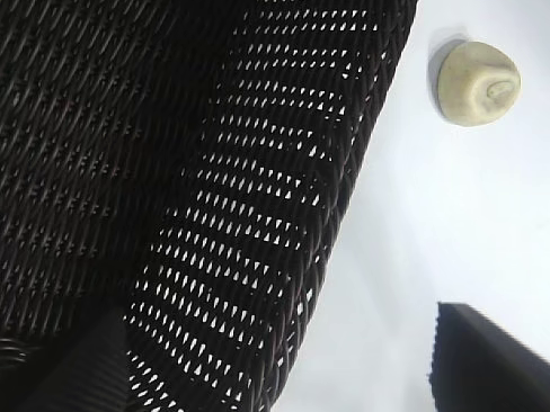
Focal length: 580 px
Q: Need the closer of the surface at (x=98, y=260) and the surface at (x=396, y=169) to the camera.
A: the surface at (x=98, y=260)
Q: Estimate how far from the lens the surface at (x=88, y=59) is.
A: 28.1cm
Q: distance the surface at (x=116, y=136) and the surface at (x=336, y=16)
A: 12.8cm
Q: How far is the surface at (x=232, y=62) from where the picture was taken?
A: 32.4cm
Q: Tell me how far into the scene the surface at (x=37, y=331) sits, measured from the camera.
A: 28.3cm
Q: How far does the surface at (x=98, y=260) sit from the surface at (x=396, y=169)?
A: 24.3cm
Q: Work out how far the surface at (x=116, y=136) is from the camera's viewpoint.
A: 29.4cm
